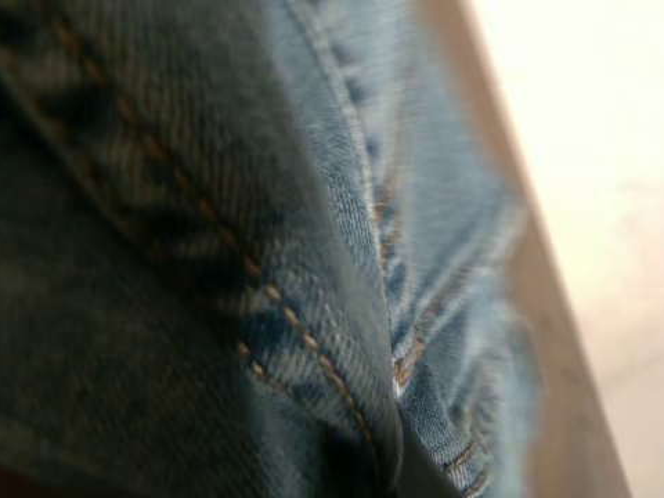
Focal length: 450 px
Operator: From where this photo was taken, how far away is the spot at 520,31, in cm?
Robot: 38.1 cm
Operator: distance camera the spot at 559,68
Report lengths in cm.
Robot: 39.0 cm
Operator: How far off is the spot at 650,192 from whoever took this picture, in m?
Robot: 0.432 m
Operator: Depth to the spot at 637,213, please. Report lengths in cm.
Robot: 45.2 cm
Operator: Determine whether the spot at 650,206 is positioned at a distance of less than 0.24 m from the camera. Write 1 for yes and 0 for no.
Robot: 0
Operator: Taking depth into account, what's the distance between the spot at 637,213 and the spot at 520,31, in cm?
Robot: 22.2 cm
